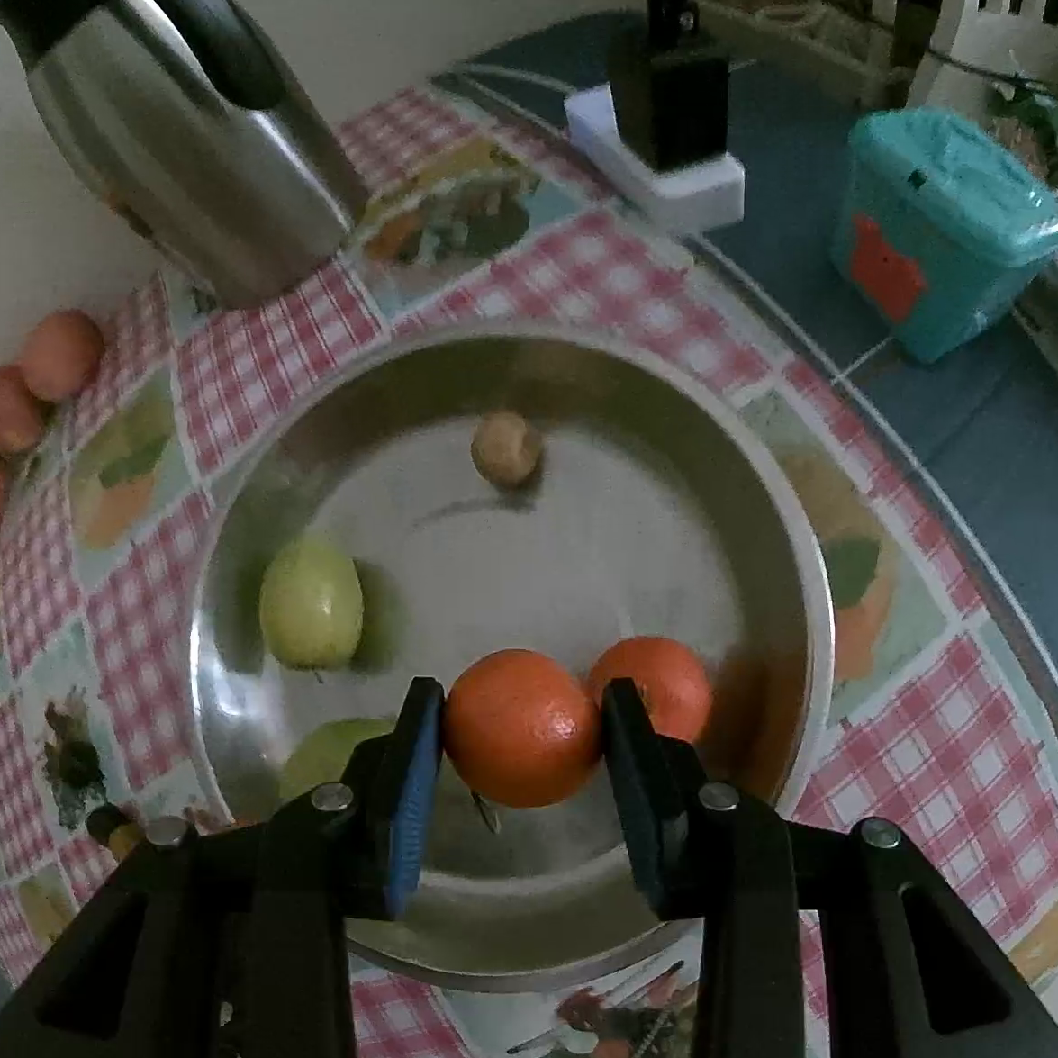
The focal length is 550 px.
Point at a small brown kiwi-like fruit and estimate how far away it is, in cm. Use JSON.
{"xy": [507, 447], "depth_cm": 19.2}
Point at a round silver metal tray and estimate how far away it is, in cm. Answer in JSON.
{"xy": [656, 520], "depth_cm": 18.9}
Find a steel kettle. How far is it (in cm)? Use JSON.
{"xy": [247, 203], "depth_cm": 21.9}
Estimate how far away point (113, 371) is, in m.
0.311
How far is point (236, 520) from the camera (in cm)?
20.5
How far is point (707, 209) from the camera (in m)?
0.207
